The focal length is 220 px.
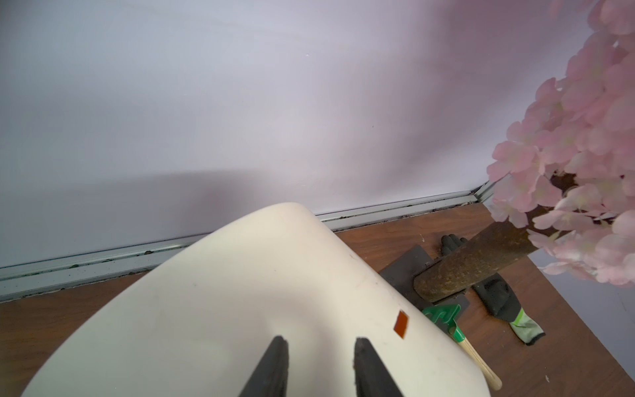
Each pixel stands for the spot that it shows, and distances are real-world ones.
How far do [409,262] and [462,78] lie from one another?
301mm

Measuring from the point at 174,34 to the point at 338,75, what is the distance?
14.5 centimetres

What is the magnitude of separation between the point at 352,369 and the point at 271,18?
0.740 ft

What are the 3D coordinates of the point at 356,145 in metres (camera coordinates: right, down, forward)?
(0.057, -0.096, 0.328)

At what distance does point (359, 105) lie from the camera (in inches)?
10.69

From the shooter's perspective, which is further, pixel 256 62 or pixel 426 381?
pixel 256 62

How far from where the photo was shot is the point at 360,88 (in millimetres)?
253

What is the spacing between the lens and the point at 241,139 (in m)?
0.25

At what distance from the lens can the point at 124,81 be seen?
17.5cm

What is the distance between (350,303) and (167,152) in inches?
9.28

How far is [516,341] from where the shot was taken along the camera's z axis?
433mm

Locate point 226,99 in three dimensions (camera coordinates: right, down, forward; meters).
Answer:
(-0.088, -0.104, 0.213)

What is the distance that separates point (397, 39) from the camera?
0.22 m

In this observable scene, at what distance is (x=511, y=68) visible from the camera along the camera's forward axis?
1.020ft

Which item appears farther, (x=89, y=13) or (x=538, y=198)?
(x=538, y=198)

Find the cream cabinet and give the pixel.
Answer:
(240,292)

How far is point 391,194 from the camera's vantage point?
1.641 feet

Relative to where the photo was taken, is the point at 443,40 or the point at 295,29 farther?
the point at 443,40
